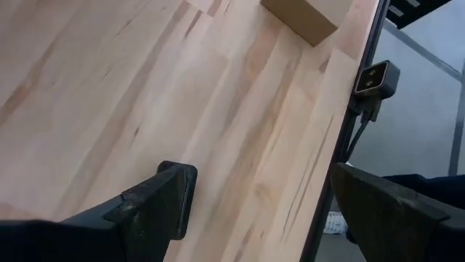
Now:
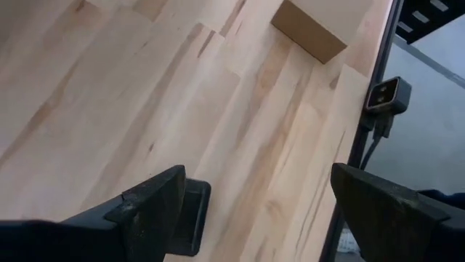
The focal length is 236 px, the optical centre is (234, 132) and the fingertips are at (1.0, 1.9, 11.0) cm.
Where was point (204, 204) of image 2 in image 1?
[190, 188]
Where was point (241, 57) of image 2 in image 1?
[229, 38]
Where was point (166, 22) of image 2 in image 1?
[150, 1]
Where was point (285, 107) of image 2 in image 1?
[275, 90]
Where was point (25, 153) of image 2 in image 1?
[2, 138]
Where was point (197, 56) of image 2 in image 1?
[183, 36]
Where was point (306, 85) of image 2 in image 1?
[296, 68]
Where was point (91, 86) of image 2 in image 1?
[71, 66]
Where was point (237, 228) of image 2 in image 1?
[225, 212]
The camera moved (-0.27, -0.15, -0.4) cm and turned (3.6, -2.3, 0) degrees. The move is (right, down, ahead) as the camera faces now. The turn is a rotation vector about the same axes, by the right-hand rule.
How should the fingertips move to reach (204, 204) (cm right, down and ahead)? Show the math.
Same point in image 1: (190, 188)
Lens distortion: small
Corrected for the turn = (190, 188) rotated by (-3.6, 2.3, 0) degrees = (199, 203)
Shift in x = 199 - 204 = -5 px, too small to triangulate
Depth by eye: about 19.0 cm
Right of the camera = (x - centre x) * depth / focal length = (204 - 234) * 19.0 / 236 = -2.4 cm
Down from the camera = (y - centre y) * depth / focal length = (204 - 132) * 19.0 / 236 = 5.8 cm
From the fingertips = (right, down, depth) - fingertips = (-2.4, 5.8, 19.0) - (1.0, 1.9, 11.0) = (-3.4, 3.9, 8.0) cm
Between the fingers? no
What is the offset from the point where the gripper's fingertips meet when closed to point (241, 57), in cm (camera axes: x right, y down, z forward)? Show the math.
Same point in image 1: (229, 38)
Lens distortion: small
Corrected for the turn = (229, 38) rotated by (-3.6, 2.3, 0) degrees = (238, 55)
Shift in x = 238 - 241 = -3 px, too small to triangulate
Depth by eye: about 32.0 cm
Right of the camera = (x - centre x) * depth / focal length = (241 - 234) * 32.0 / 236 = 0.9 cm
Down from the camera = (y - centre y) * depth / focal length = (57 - 132) * 32.0 / 236 = -10.2 cm
From the fingertips = (right, down, depth) - fingertips = (0.9, -10.2, 32.0) - (1.0, 1.9, 11.0) = (-0.1, -12.1, 21.0) cm
Between the fingers? no
